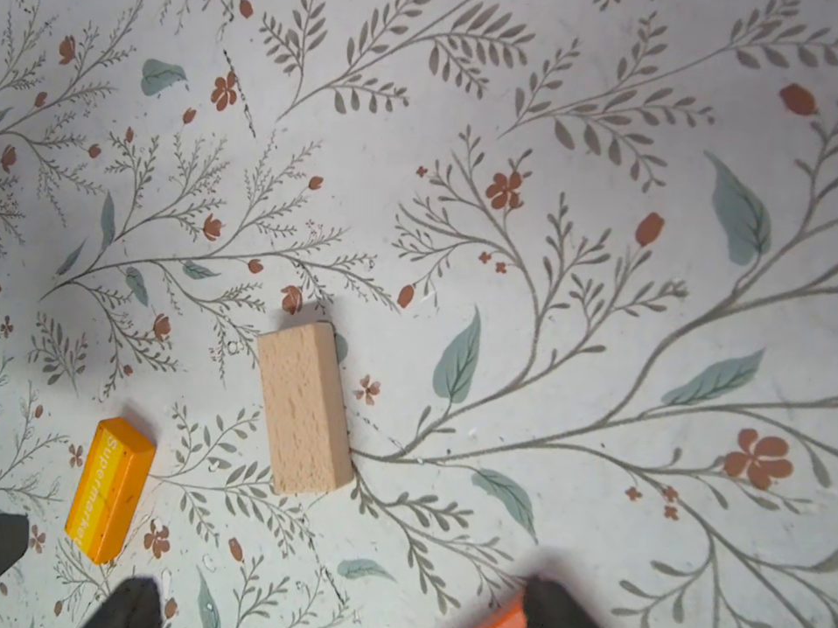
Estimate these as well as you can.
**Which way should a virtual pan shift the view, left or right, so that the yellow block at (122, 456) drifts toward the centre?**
left

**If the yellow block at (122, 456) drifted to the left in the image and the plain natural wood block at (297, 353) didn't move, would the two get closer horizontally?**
no

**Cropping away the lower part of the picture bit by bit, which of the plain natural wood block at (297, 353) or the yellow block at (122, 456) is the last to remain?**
the plain natural wood block

